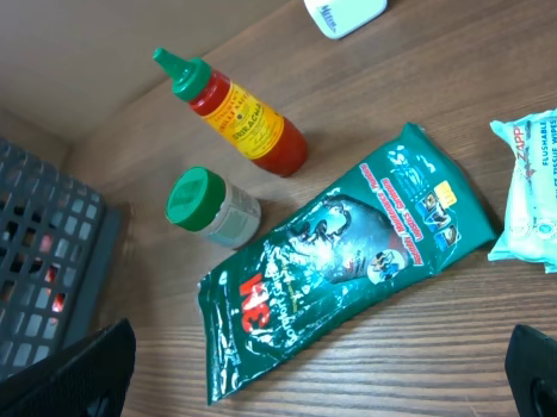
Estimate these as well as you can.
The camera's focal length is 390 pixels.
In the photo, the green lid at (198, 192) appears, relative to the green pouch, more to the left.
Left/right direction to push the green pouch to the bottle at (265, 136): left.
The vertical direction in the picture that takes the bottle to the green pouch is down.
